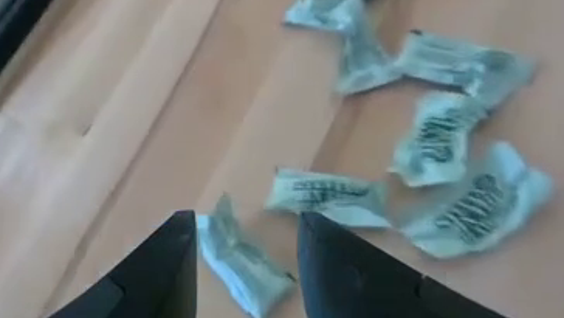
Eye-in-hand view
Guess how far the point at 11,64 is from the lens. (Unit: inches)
12.7 inches.
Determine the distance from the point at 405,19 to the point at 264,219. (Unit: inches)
5.1 inches.
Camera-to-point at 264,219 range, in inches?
9.5 inches.
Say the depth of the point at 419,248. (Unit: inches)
8.7 inches.
